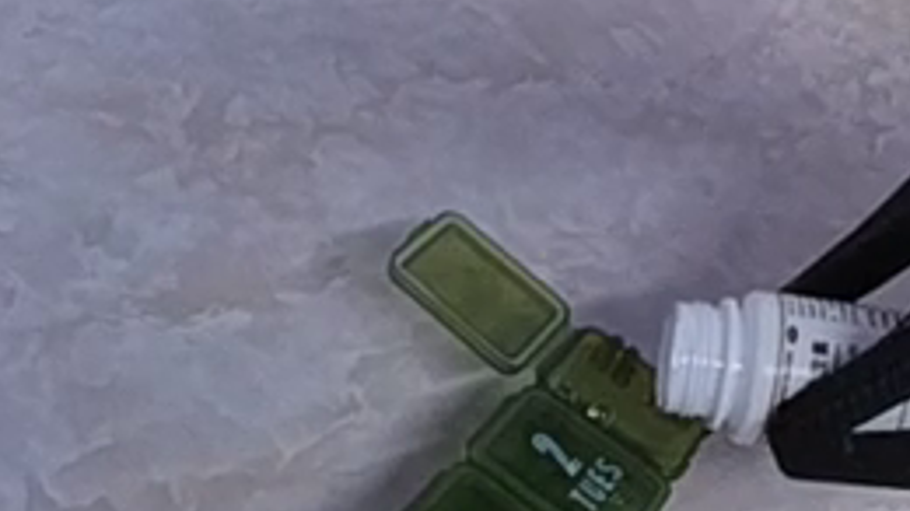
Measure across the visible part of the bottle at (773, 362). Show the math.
Actual span ~ 3.0 cm
Edge pixels: (764, 432), (783, 294)
Span in the image = sqrt((783 - 764)**2 + (432 - 294)**2) = 139 px
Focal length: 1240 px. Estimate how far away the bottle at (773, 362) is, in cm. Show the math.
Depth = focal length * actual span / span in the image = 1240 * 3.0 / 139 = 26.8 cm
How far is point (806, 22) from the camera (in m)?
0.47
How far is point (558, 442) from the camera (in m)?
0.26
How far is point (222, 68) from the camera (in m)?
0.36
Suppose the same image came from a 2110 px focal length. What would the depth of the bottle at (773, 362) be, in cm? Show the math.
Depth = focal length * actual span / span in the image = 2110 * 3.0 / 139 = 45.5 cm
